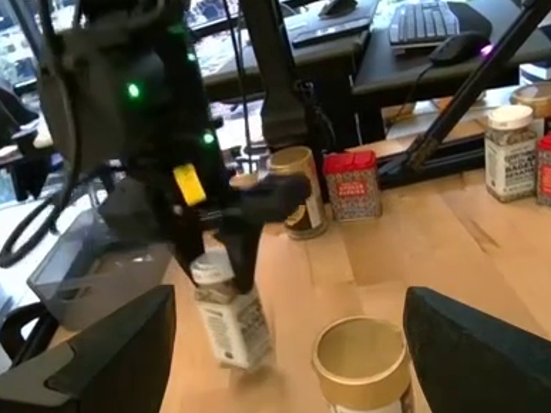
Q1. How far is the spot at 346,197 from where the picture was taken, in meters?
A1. About 0.620 meters.

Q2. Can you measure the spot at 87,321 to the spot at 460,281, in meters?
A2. About 0.432 meters.

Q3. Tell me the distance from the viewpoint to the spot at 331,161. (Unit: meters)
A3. About 0.618 meters.

